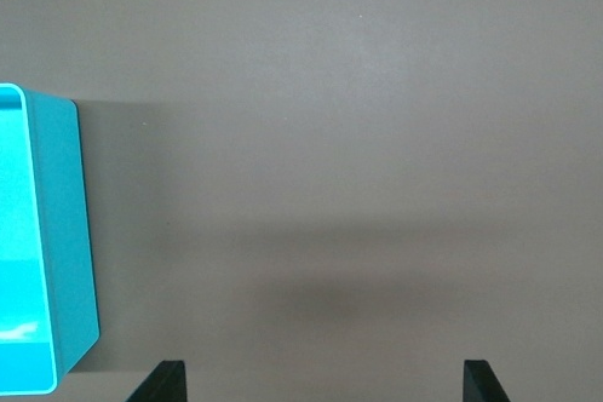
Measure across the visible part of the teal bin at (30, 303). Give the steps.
Real size ≈ 31.7 cm
Edge pixels: (32, 91), (32, 392)
Size in the image = 392 - 91 = 301 px
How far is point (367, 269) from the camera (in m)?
0.579
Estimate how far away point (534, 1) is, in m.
0.533
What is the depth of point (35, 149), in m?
0.462
